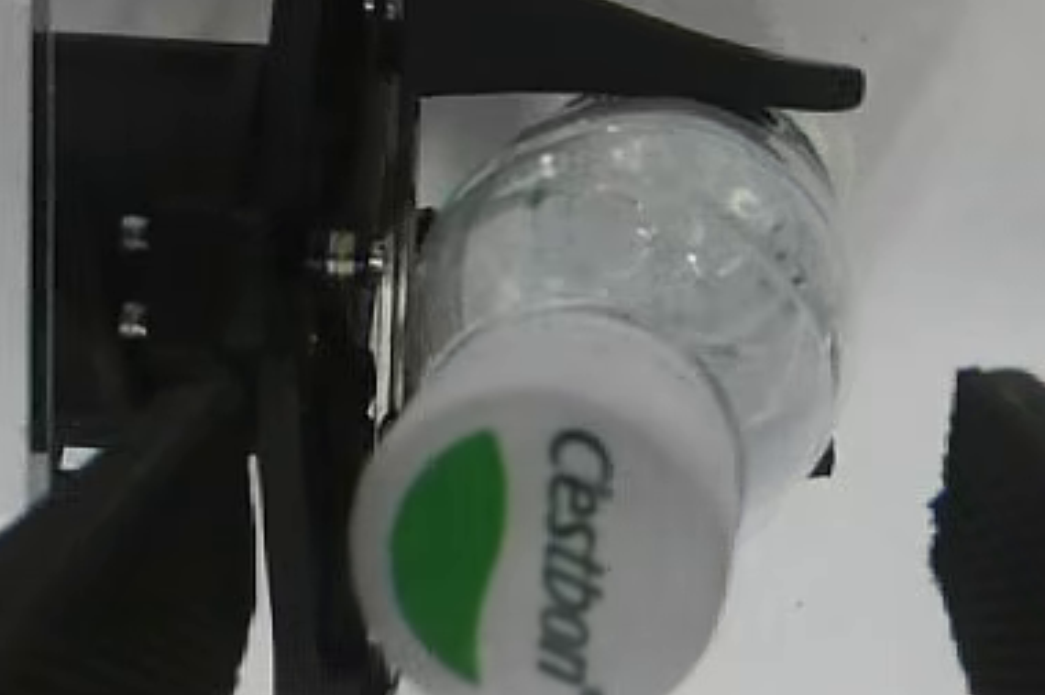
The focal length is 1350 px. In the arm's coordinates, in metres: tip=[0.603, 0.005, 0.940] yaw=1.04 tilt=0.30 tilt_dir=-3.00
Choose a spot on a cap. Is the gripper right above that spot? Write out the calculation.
Cap: at (578, 644)
Spot straight below the gripper: (601, 476)
Error right in the image ≈ 0.001 m
Error up in the image ≈ -0.006 m
Image right, in the arm's axes = (cos(yaw), sin(yaw)) = (cos(1.04), sin(1.04)) = (0.506, 0.862)
Image up, in the arm's axes = (-sin(yaw), cos(yaw)) = (-0.862, 0.506)
Move = error right × image right + error up × image up = 0.001 × (0.506, 0.862) + (-0.006) × (-0.862, 0.506) = (0.006, -0.002) m
Target = tip + move = (0.603, 0.005) + (0.006, -0.002) = (0.609, 0.003) m
Length of the move = √(0.006² + (-0.002)²) = 0.006 m
Lined up (within 0.02 m)? 0.006 < 0.02, so yes
